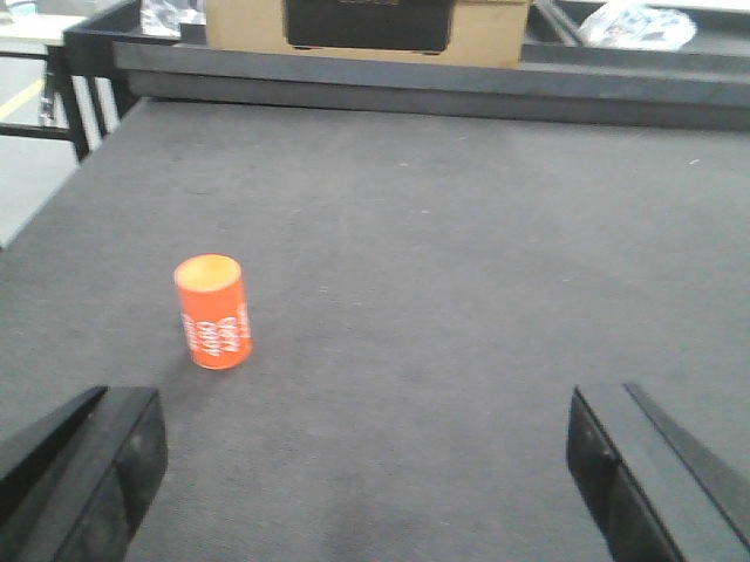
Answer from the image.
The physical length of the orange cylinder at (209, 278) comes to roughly 0.09 meters.
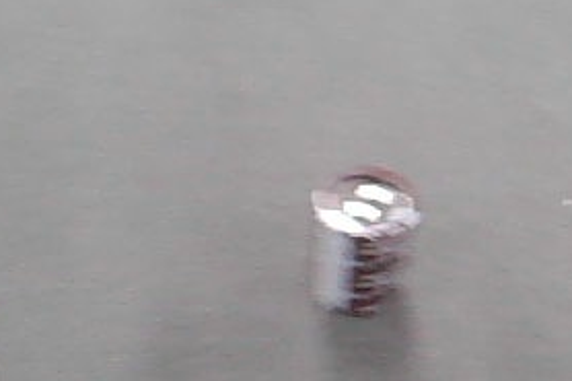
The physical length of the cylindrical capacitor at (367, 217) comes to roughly 0.05 meters.
